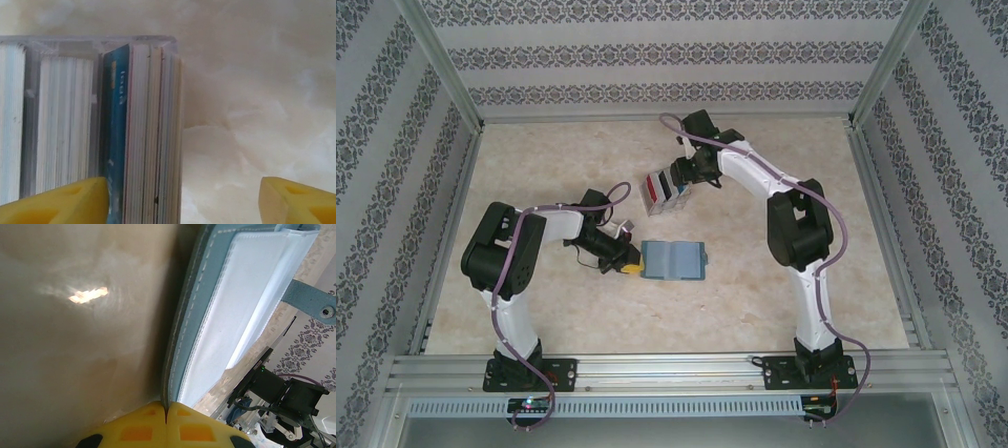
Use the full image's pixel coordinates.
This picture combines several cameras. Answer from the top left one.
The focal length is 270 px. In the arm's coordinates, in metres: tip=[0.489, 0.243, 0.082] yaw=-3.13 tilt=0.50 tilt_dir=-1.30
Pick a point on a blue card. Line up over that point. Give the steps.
Blue card: pixel (116, 147)
Where the gripper would land: (199, 150)
Error right in the image ~ -0.026 m
Error up in the image ~ 0.013 m
Image right, in the arm's axes = (cos(yaw), sin(yaw)) = (cos(-3.13), sin(-3.13)) = (-1.000, -0.012)
Image up, in the arm's axes = (-sin(yaw), cos(yaw)) = (0.012, -1.000)
Move = error right * image right + error up * image up = -0.026 * (-1.000, -0.012) + 0.013 * (0.012, -1.000) = (0.026, -0.013) m
Goal = tip + move = (0.489, 0.243) + (0.026, -0.013) = (0.515, 0.230) m
Length of the move = sqrt(0.026**2 + (-0.013)**2) = 0.029 m
Already lined up (within 0.02 m)? 0.029 >= 0.02, so no
